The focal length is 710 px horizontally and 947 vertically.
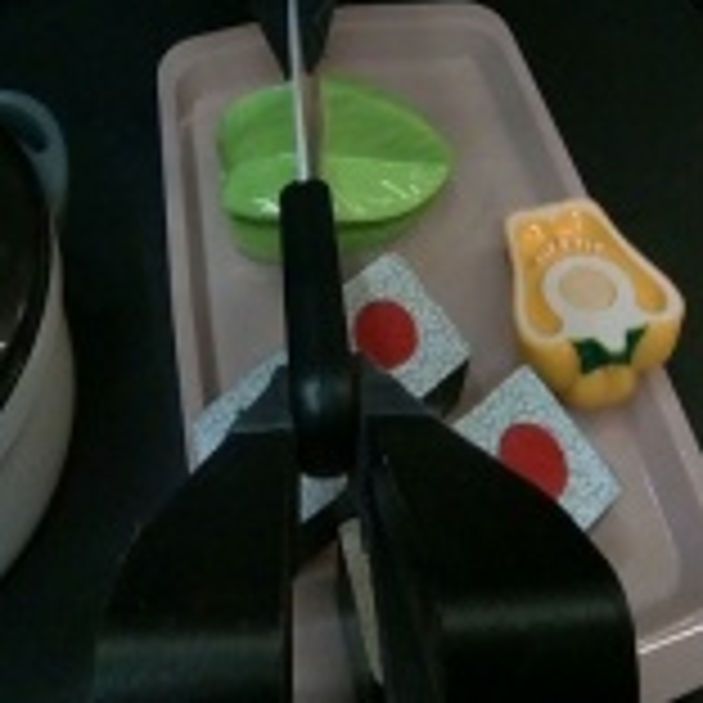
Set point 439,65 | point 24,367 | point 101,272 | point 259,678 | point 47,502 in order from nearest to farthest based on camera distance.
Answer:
point 259,678 < point 24,367 < point 47,502 < point 101,272 < point 439,65

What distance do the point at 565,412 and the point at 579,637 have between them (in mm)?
148

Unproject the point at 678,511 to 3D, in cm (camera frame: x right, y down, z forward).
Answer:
(9.9, 3.7, 22.7)

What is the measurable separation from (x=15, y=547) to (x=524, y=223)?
18.5 centimetres

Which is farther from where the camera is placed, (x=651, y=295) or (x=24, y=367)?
(x=651, y=295)

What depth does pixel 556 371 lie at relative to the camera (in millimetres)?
230

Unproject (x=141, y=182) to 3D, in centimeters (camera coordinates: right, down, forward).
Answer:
(-8.2, -4.9, 26.8)

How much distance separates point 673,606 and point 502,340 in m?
0.081

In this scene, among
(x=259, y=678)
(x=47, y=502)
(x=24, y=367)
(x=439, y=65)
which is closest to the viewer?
(x=259, y=678)

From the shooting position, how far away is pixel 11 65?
11.28 inches

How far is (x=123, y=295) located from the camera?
24.6 centimetres

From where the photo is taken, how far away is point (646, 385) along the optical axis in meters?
0.239

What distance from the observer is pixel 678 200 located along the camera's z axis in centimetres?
29.5

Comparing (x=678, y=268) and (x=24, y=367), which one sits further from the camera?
(x=678, y=268)

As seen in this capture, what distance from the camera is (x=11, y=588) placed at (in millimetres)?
200

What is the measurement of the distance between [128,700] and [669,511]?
7.84 inches

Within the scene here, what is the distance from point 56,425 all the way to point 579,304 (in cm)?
16.5

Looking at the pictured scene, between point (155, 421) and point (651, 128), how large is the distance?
0.228m

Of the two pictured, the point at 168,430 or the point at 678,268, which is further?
the point at 678,268

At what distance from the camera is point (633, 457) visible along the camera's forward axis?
0.783 feet

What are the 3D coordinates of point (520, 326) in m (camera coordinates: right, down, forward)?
(0.054, -0.006, 0.233)

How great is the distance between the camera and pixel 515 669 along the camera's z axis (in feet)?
0.245

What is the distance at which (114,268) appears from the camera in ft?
0.821
